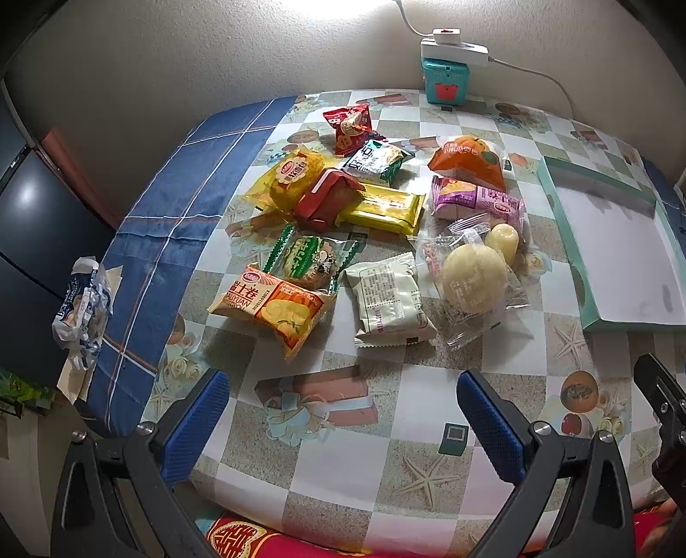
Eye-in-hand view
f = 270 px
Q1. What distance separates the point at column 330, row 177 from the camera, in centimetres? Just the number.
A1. 26.6

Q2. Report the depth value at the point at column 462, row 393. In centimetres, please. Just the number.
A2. 10.0

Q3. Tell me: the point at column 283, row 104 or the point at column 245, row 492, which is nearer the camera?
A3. point at column 245, row 492

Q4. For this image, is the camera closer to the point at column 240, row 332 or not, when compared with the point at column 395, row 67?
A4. Yes.

